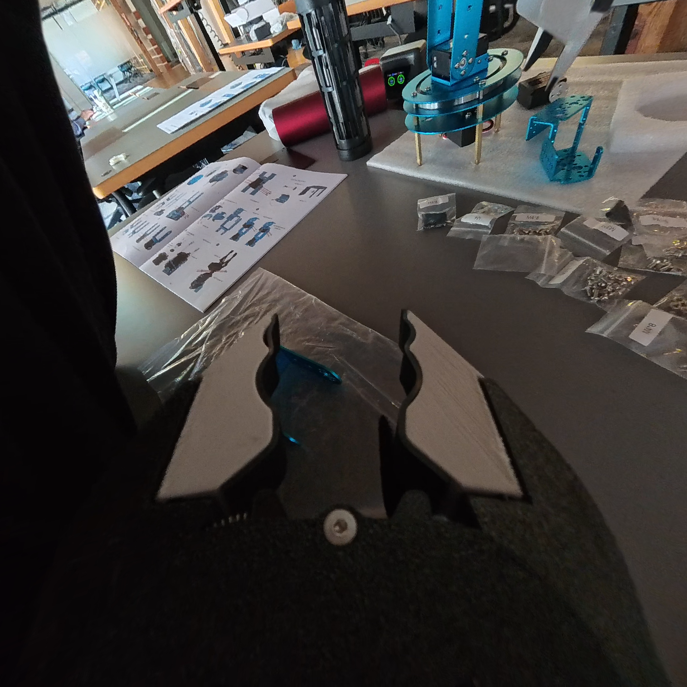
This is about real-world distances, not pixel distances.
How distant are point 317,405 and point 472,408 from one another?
16.0cm

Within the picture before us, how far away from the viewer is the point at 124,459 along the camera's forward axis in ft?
0.220

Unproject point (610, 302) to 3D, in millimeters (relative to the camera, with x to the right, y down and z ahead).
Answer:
(186, -29, 201)

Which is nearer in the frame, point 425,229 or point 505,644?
point 505,644

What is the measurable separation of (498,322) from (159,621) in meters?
0.236

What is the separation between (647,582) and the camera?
0.128 m

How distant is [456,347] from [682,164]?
26.5 cm

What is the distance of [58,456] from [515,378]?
1.008 ft

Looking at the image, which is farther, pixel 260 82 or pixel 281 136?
pixel 260 82

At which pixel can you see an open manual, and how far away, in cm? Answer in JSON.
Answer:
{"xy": [223, 230], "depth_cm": 44.2}

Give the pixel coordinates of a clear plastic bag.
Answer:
(316, 331)

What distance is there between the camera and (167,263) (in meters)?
0.432

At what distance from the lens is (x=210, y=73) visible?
151.2 cm

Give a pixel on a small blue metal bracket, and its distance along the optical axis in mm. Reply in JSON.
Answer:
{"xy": [306, 364], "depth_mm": 236}

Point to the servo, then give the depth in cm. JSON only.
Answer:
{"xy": [531, 94], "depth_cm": 35.5}

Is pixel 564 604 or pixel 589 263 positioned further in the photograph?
pixel 589 263

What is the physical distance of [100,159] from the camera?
3.475 feet

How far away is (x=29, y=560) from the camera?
0.166m

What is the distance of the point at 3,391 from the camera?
0.517ft

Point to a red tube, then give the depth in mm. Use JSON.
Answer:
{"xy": [304, 119], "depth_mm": 514}

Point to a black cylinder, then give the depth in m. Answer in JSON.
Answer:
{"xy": [334, 74], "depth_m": 0.369}

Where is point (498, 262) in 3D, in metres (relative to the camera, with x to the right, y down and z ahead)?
(0.134, -0.070, 0.250)

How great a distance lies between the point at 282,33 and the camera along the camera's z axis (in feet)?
6.455
